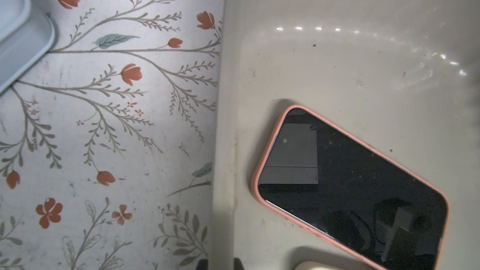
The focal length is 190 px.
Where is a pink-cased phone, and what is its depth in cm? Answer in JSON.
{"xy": [258, 170], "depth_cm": 12.5}
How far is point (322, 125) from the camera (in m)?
0.128
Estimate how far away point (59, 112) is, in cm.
13.1
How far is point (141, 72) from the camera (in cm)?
14.2
